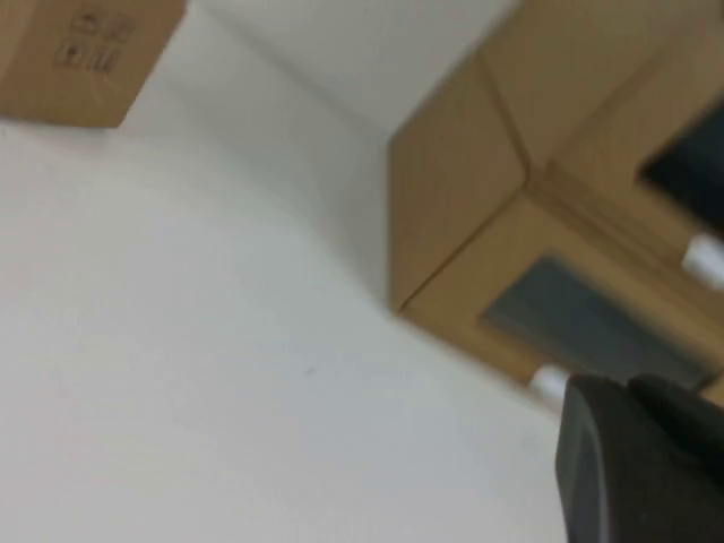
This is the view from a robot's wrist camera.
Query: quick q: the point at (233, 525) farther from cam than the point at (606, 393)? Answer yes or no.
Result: yes
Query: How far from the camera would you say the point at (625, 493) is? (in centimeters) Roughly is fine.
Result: About 5 centimeters from the camera.
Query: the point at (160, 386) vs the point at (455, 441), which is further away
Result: Farther: the point at (455, 441)
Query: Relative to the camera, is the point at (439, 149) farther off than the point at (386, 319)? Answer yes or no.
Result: yes
